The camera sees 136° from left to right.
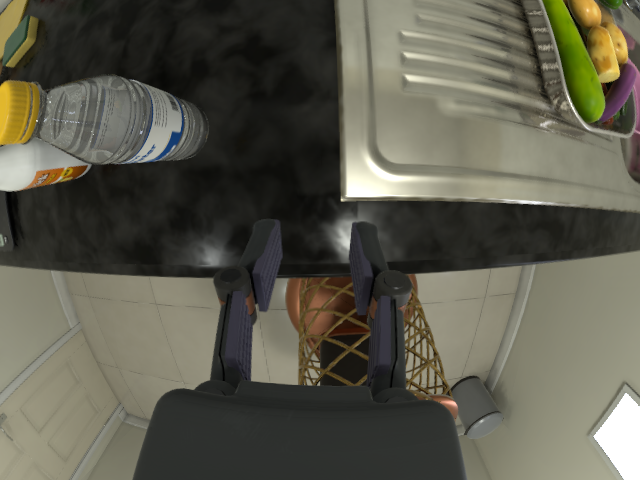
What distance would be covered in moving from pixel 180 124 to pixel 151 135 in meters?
0.041

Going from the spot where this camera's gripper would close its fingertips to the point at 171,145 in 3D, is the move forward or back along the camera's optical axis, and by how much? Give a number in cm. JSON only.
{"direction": "forward", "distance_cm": 5.7}

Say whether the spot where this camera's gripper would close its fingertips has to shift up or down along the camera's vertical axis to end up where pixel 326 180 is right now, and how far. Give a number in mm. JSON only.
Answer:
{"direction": "up", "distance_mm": 68}

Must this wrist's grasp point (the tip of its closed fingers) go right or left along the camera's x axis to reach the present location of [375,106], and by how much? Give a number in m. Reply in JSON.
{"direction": "right", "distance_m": 0.060}

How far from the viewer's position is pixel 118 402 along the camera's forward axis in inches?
61.75

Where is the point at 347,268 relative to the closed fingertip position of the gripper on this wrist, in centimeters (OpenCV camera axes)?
(3.3, 2.4, 16.3)

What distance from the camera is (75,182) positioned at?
0.267 meters

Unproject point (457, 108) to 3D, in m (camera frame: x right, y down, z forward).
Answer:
(0.152, -0.146, 0.249)

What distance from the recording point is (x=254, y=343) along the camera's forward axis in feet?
4.380

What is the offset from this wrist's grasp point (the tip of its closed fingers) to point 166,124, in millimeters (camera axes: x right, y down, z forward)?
(-114, -95, 34)

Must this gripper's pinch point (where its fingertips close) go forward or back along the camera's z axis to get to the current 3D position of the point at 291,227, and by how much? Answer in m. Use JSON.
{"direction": "forward", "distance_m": 0.150}

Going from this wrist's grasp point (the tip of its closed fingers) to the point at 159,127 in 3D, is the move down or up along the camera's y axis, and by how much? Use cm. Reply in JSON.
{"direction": "up", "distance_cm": 9.0}

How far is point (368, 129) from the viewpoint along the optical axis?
254mm

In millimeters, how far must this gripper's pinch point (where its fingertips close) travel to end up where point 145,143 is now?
144

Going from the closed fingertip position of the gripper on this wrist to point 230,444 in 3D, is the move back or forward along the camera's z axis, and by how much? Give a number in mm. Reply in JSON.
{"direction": "back", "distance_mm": 96}

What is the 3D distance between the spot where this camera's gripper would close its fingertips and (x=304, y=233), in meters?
0.153

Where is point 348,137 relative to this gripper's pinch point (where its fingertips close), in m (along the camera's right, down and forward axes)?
(0.031, -0.110, 0.121)

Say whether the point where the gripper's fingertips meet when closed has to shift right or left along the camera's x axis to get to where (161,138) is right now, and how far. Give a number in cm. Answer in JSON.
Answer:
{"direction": "left", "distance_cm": 11.8}

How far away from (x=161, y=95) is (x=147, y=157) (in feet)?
0.165

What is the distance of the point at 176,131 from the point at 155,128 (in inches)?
1.26
